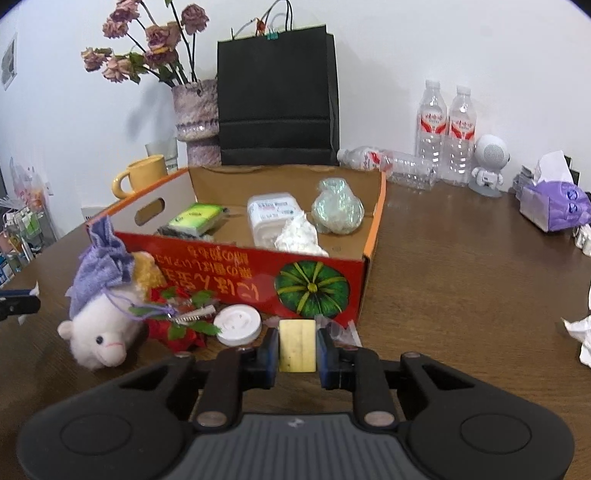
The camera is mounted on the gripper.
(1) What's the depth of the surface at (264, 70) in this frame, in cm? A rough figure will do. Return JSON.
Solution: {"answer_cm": 52}
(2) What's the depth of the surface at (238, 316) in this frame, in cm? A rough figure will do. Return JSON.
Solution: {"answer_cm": 23}
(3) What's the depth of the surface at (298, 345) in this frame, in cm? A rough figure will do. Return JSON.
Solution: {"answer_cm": 12}
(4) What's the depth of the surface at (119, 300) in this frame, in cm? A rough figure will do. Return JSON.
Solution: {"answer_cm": 20}
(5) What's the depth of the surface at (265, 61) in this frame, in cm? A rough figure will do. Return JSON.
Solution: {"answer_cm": 51}
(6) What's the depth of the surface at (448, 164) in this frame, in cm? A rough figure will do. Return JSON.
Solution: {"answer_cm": 55}
